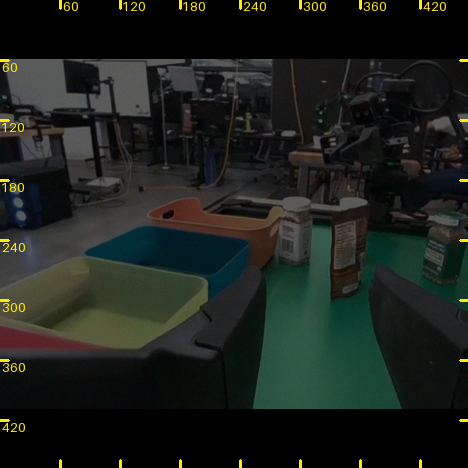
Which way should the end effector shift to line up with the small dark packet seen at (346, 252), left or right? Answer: Right
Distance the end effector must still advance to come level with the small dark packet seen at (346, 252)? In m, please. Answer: About 0.314 m
